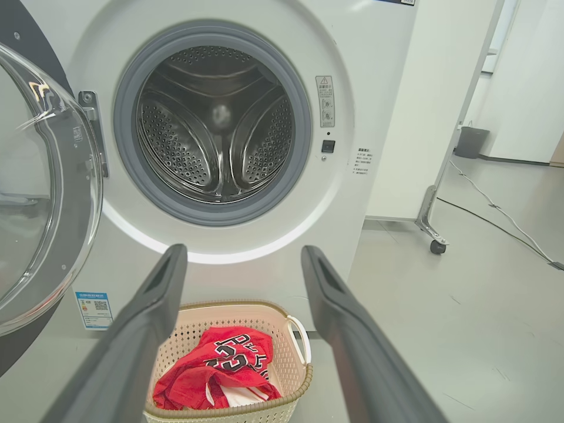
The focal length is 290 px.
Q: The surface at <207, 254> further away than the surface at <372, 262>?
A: no
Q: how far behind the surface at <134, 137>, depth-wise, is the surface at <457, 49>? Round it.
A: 53 cm
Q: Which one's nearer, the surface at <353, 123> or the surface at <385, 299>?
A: the surface at <353, 123>
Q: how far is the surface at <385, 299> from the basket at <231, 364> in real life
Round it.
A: 62 cm
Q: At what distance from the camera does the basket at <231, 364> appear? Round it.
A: 45 cm
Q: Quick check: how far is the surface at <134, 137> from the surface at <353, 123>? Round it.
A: 35 cm
